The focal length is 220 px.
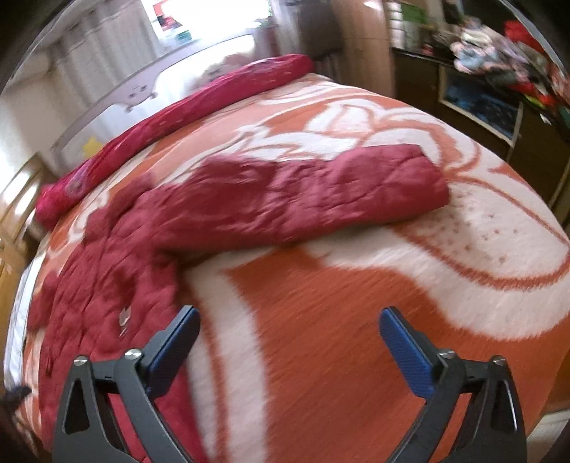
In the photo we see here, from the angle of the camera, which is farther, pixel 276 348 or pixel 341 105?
pixel 341 105

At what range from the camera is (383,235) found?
21.0cm

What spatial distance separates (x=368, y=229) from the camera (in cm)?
22.2

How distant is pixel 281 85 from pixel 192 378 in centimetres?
106.0

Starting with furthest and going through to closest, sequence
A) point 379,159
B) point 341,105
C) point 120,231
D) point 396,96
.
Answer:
1. point 396,96
2. point 341,105
3. point 120,231
4. point 379,159

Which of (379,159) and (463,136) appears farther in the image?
(463,136)

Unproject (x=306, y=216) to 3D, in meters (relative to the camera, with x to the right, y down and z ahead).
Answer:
(0.019, -0.030, 0.241)

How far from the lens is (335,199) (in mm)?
239

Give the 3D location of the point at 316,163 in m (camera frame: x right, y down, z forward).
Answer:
(0.040, -0.120, 0.310)

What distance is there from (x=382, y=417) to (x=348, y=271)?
0.14 m

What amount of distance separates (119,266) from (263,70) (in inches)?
39.51

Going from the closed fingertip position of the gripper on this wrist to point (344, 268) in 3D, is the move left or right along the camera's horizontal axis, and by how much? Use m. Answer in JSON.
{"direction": "right", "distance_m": 0.052}

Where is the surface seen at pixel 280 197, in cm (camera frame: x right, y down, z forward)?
(-1.1, -5.8, 27.2)

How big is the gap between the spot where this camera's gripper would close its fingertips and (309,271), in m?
0.09

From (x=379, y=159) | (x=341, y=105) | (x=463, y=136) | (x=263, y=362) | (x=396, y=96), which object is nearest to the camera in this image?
(x=263, y=362)

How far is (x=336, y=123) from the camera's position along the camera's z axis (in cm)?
41.4

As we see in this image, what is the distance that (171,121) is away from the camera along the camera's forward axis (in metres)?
0.77

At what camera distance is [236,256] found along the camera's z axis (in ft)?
0.87

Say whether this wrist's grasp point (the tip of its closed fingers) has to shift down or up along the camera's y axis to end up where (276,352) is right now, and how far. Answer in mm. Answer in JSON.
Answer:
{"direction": "down", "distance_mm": 58}

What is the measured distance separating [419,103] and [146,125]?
1.75 meters

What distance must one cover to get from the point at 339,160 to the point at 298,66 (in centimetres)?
86.7

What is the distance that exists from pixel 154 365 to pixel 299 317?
0.14 m

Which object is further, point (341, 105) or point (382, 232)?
point (341, 105)

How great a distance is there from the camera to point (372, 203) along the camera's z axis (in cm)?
21.7

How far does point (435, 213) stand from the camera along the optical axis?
0.20m

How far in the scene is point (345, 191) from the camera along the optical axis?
0.24 meters

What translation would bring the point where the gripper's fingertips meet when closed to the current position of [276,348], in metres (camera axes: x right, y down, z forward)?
(-0.013, 0.055, 0.048)
